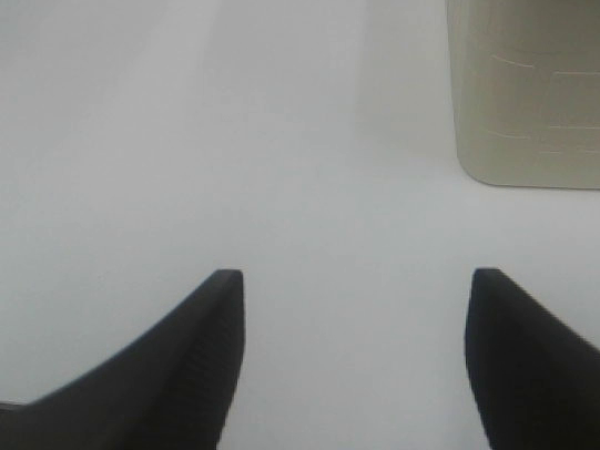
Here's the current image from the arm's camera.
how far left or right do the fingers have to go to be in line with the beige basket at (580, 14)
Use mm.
Right by 122 millimeters
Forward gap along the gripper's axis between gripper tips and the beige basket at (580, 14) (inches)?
7.8 inches
